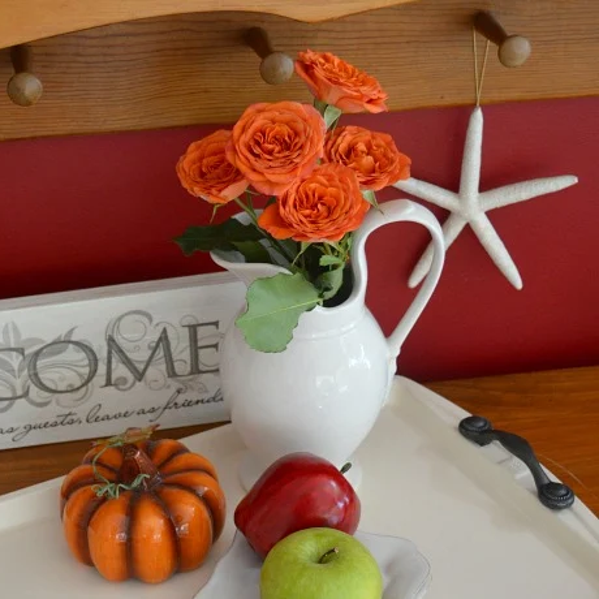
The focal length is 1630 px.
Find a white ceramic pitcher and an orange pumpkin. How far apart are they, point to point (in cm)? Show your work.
White ceramic pitcher: at (320, 362), depth ≈ 103.8 cm
Orange pumpkin: at (142, 508), depth ≈ 102.2 cm
Difference in the image plane ≈ 14.7 cm
Depth difference = 103.8 − 102.2 = 1.6 cm
Distance = √(difference in the image plane² + depth difference²) = √(14.7² + 1.6²) = 14.8 cm
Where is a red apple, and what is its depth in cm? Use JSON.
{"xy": [297, 501], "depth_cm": 101.1}
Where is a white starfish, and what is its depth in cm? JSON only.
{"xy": [478, 205], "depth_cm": 116.4}
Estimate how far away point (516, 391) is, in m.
1.235
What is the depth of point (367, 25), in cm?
106.6
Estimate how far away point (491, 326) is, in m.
1.258
